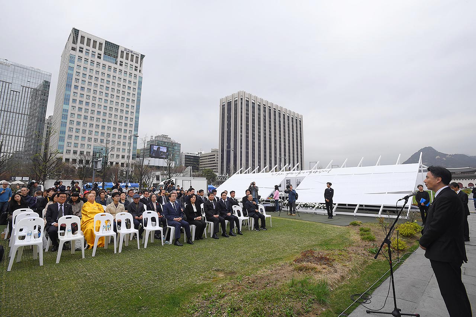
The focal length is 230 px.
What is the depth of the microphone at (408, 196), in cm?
270.7
